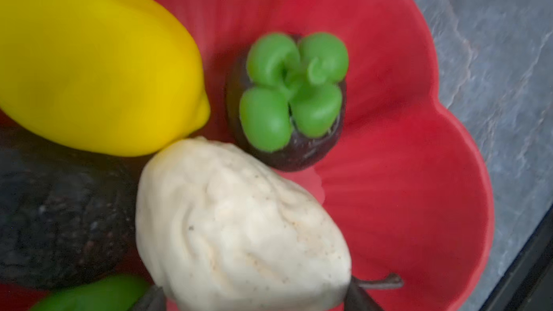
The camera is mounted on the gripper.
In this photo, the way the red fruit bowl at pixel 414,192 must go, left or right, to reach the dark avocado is left.
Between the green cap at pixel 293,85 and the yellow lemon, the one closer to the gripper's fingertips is the green cap.
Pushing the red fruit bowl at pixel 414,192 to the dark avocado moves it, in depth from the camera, closer
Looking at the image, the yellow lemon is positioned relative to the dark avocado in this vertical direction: up.
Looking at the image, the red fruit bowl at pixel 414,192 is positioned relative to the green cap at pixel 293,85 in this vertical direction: down.
